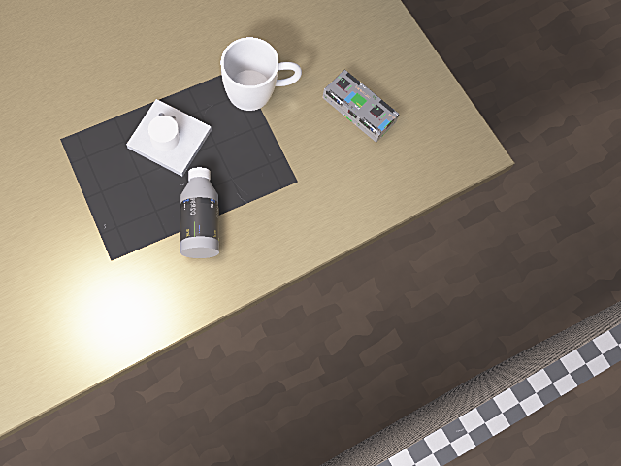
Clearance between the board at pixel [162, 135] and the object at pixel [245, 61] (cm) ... 5 cm
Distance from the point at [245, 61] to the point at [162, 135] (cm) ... 17 cm
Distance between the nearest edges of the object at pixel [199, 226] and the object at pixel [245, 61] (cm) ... 11 cm
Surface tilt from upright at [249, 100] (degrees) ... 5°
